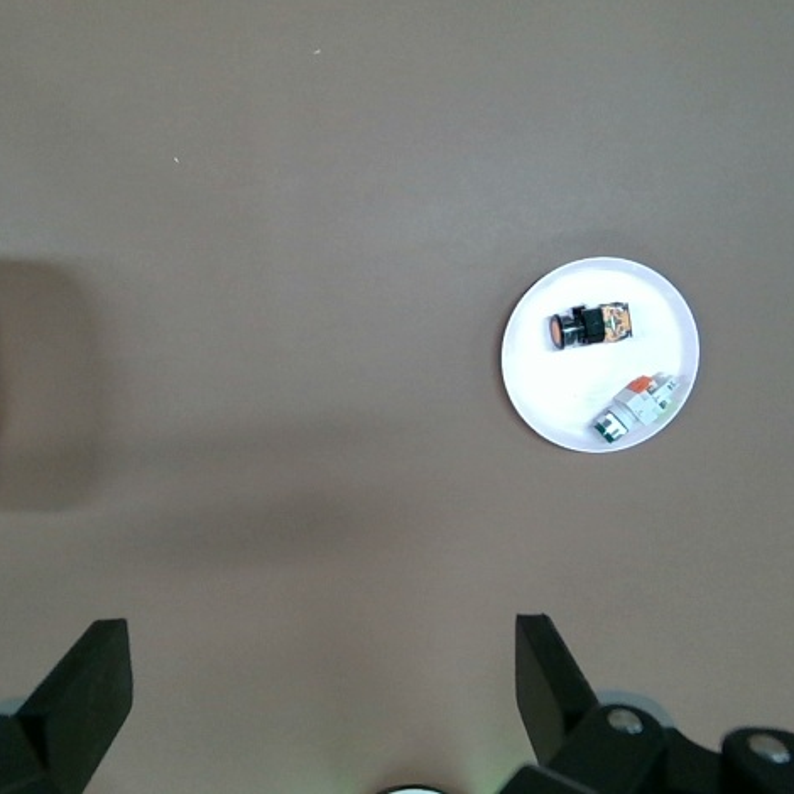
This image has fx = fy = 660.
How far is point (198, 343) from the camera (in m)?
0.65
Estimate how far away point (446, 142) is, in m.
0.61
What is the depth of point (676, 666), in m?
0.67
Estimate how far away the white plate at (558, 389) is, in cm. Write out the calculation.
Actual size ≈ 18.5 cm
Edge pixels: (502, 354), (698, 354)
Apparent size = 698 - 502 = 196 px
Distance from the camera = focal length × actual size / apparent size = 660 × 18.5 / 196 = 62.3 cm
